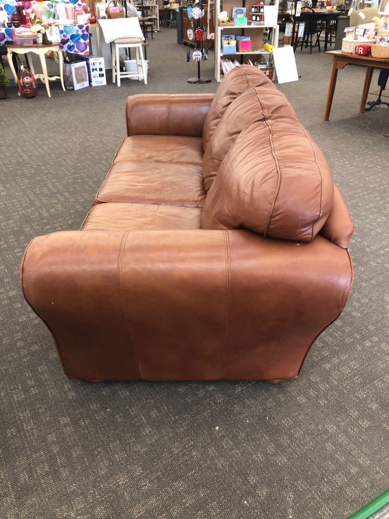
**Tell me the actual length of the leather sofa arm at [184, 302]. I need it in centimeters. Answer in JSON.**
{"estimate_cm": 101}

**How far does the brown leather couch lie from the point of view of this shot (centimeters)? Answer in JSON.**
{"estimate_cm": 183}

